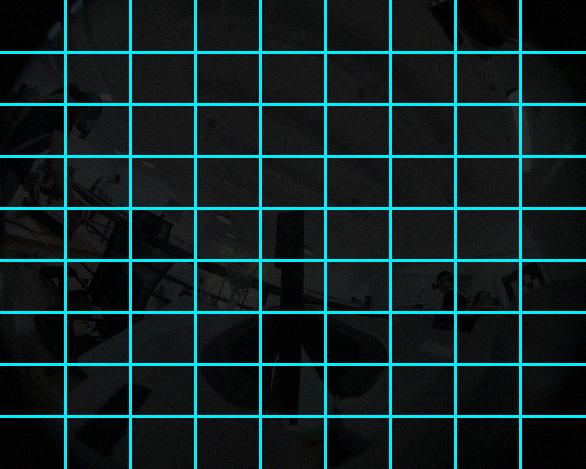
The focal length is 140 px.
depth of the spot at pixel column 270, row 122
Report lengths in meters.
Roughly 2.44 m.

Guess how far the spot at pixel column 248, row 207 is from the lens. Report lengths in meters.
Roughly 5.89 m.

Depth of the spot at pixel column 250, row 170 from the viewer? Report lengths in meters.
Roughly 4.12 m.

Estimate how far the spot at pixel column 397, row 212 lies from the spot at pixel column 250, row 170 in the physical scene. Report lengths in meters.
Roughly 4.59 m.

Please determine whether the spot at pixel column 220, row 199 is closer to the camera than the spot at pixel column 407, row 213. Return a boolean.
False

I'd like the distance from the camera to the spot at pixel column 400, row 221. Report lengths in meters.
Roughly 3.22 m.

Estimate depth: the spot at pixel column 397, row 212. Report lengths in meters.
Roughly 3.33 m.

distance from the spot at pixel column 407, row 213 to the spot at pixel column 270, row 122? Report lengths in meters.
Roughly 4.00 m.

